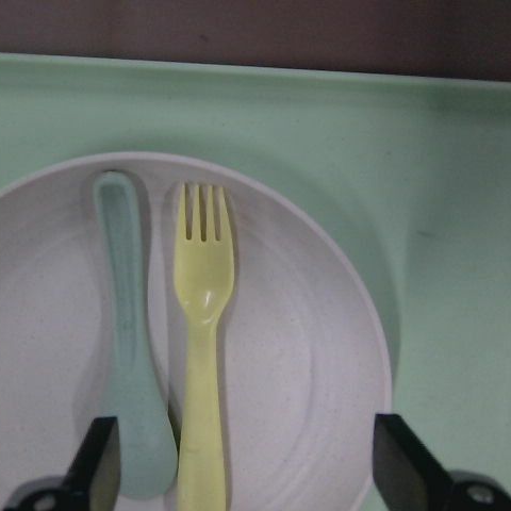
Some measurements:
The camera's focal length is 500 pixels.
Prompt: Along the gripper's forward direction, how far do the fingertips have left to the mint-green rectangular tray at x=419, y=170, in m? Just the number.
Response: 0.062

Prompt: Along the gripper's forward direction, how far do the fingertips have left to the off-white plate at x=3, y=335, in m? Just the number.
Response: 0.058

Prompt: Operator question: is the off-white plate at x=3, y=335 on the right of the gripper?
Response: No.

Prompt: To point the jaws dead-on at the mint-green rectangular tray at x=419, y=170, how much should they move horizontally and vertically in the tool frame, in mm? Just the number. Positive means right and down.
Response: 79, -88

